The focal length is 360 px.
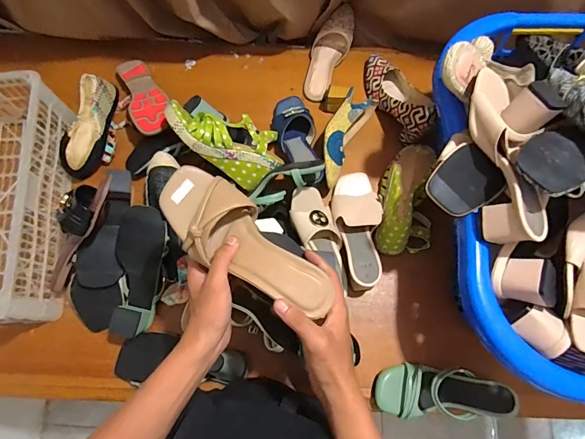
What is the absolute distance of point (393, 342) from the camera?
2.197ft

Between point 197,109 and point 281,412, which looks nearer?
point 281,412

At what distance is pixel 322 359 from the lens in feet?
1.21

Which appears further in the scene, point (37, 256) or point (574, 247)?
point (37, 256)

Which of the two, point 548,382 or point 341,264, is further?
point 341,264

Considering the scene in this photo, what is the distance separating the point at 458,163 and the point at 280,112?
0.41 meters

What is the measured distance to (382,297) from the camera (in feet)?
2.28

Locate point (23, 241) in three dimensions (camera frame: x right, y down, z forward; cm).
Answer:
(-48.5, 4.0, 65.4)

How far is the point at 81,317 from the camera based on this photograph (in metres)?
0.67

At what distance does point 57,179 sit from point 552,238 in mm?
873

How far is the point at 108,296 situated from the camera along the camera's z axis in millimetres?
664

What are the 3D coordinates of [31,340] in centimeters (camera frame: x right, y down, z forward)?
(-46.9, 21.8, 65.1)

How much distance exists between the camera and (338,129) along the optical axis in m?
0.71

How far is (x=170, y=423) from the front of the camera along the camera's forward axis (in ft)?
1.23

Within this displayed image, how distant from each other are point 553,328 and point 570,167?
0.20m

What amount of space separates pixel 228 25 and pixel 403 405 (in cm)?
82.6

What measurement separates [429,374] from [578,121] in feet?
1.44

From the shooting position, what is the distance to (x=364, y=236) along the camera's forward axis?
686 millimetres

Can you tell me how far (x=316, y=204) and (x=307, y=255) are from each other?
252 mm

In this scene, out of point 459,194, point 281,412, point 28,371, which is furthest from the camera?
point 28,371

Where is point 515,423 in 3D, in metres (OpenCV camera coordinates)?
(0.801, 0.731, 1.301)

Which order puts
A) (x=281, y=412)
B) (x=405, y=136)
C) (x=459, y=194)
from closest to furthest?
1. (x=281, y=412)
2. (x=459, y=194)
3. (x=405, y=136)

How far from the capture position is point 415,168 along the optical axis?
2.308 feet
